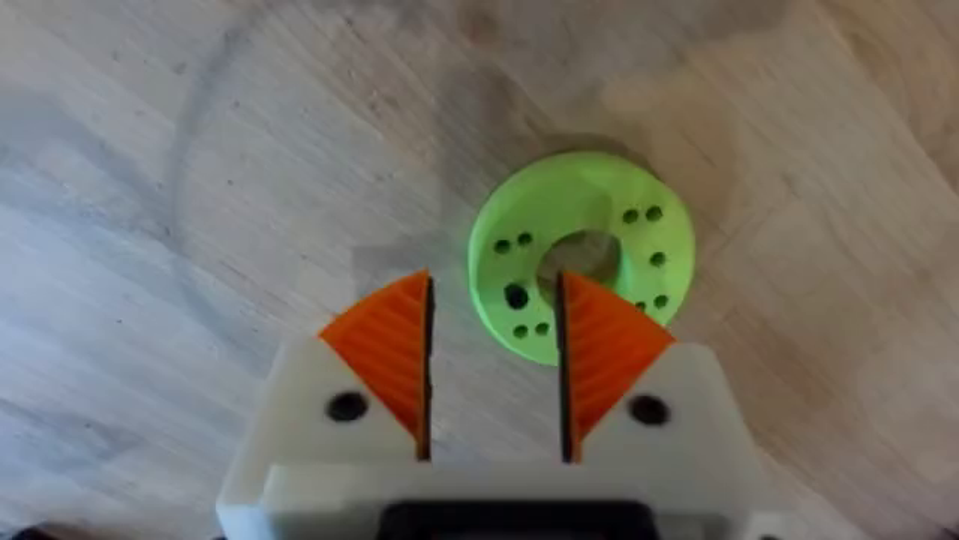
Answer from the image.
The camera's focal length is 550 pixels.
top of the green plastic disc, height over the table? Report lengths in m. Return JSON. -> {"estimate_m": 0.044}
